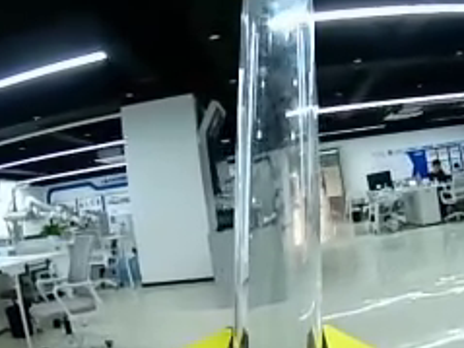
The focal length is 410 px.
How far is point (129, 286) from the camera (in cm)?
494.7
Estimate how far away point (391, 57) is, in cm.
488.1
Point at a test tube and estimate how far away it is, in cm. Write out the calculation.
Position in the image: (278, 333)
Opposite edges: (235, 292), (319, 292)
Size in pixels = 319 − 235 = 84 px
Real size ≈ 2.2 cm
Distance from the camera = focal length × real size / size in pixels = 410 × 2.2 / 84 = 10.7 cm
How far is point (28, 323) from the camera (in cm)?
276.5
